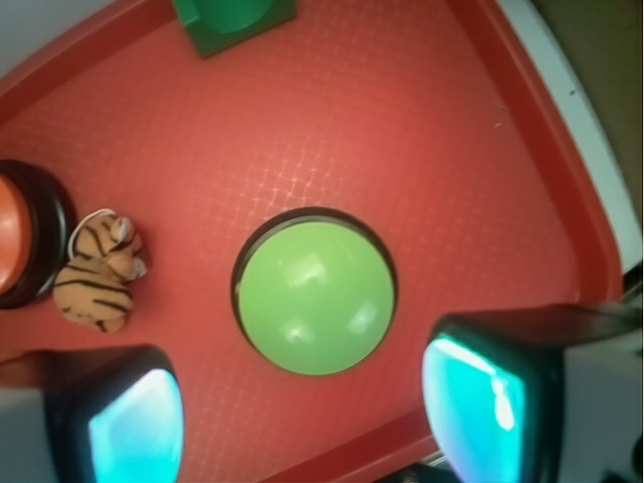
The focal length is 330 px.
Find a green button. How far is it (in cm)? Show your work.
Location: (315, 297)
Edge pixels: (314, 207), (314, 375)
Apparent size = 375 - 207 = 168 px
True size ≈ 7.9 cm
Distance = focal length * true size / apparent size = 330 * 7.9 / 168 = 15.5 cm
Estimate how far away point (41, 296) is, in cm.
17.4
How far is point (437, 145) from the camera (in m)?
0.18
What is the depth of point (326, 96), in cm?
18.0
